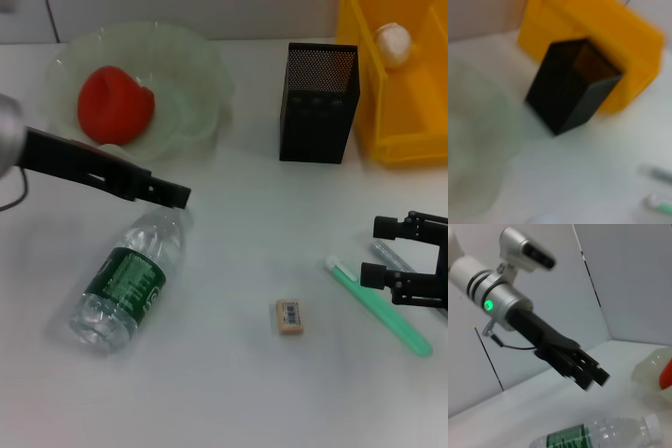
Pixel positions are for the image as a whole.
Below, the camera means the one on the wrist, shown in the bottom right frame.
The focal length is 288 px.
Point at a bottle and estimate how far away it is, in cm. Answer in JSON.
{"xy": [601, 436], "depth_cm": 37.6}
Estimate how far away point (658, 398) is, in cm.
51.0
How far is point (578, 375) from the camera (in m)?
0.392
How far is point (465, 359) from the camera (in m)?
0.858
